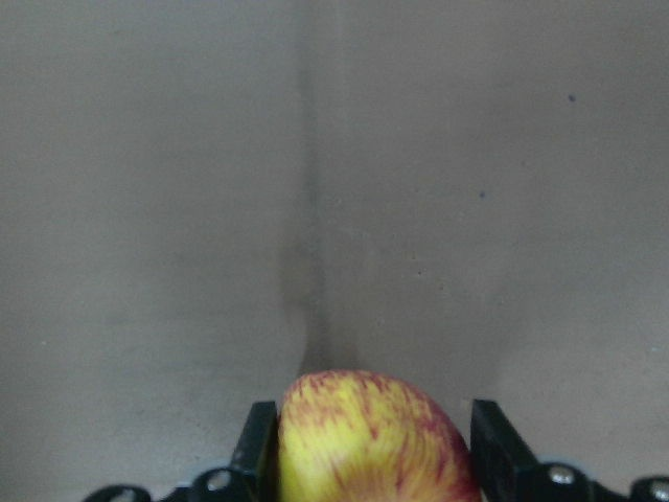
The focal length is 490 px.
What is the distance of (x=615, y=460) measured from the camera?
18.4cm

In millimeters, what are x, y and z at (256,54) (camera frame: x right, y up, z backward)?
(-30, 74, -182)

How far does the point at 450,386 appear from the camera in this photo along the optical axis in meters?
0.184

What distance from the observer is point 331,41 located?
7.16 inches

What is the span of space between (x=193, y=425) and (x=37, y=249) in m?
0.090

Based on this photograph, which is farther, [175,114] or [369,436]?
[175,114]

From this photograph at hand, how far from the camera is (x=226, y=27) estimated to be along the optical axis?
7.18 inches

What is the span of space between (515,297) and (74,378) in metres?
0.172

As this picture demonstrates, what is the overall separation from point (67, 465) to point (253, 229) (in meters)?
0.117

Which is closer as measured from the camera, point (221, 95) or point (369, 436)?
point (369, 436)

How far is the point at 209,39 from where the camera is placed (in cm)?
18.3

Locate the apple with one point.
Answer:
(367, 423)

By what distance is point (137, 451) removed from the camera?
0.187 m

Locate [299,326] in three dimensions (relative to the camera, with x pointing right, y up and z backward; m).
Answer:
(-0.014, -0.028, -0.184)

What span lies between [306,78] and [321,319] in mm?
91

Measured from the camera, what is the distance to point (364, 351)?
0.184 m

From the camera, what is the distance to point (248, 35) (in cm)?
18.2

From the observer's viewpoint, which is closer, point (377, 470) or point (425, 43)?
point (377, 470)
